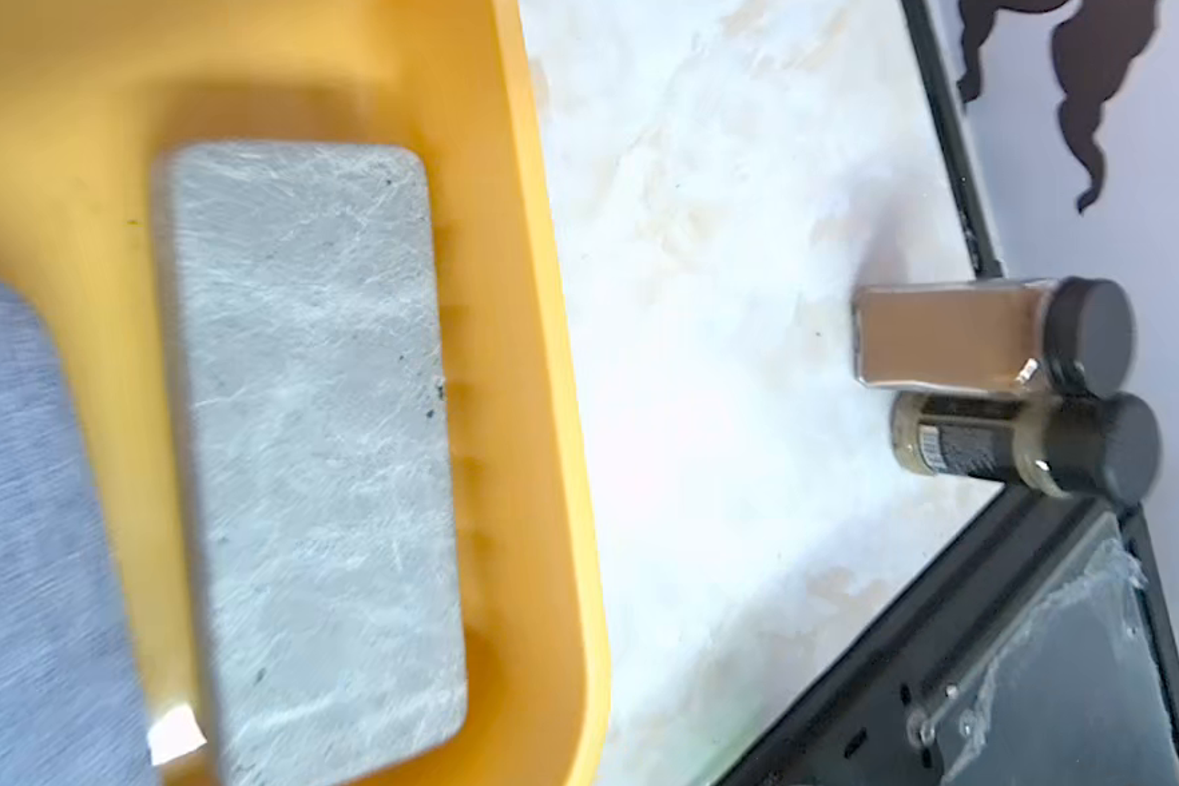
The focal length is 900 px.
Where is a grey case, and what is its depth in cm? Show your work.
Position in the image: (292, 226)
Endpoints: (285, 142), (345, 782)
Apparent size = sqrt((345 - 285)^2 + (782 - 142)^2) = 643 px
True size: about 16.5 cm
Depth = focal length * true size / apparent size = 900 * 16.5 / 643 = 23.1 cm
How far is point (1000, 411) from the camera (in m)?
0.392
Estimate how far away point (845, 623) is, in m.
0.424
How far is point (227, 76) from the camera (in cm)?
26.4
